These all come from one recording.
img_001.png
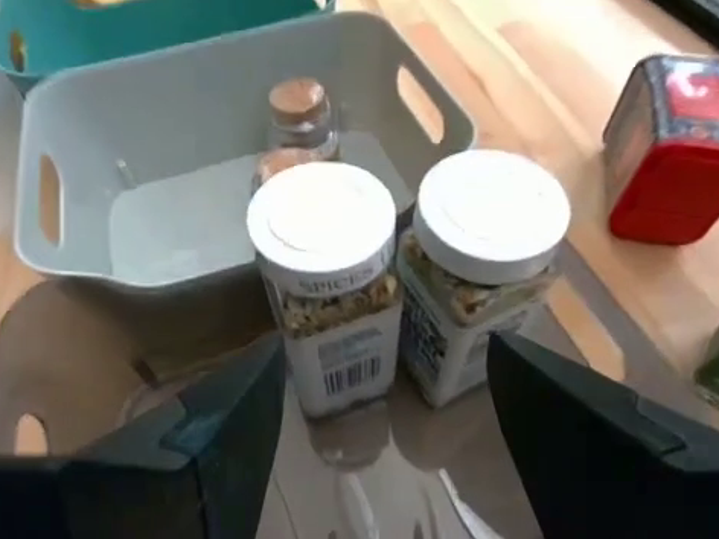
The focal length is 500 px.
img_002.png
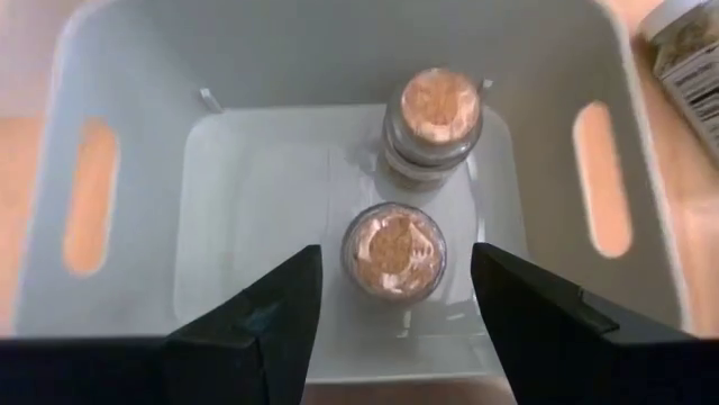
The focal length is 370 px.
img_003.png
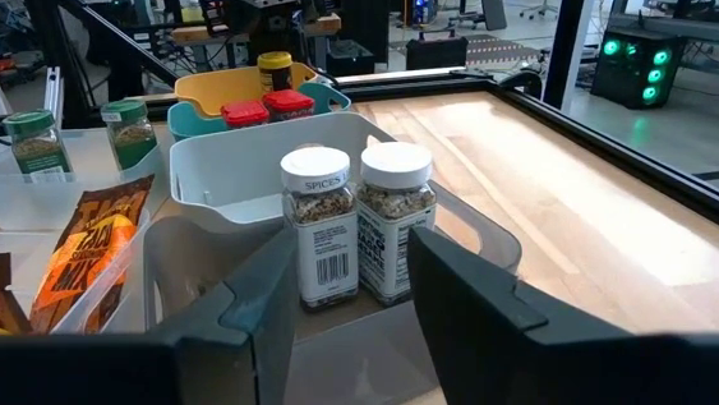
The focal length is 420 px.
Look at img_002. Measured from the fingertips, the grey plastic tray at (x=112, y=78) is 13 cm away.
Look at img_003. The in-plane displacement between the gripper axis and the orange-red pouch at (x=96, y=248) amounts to 16 cm left and 9 cm down.
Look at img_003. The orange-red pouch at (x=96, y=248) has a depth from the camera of 28 cm.
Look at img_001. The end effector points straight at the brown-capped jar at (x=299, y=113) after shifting 3 cm left and 4 cm up.
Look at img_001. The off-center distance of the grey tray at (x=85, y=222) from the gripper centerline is 15 cm left.
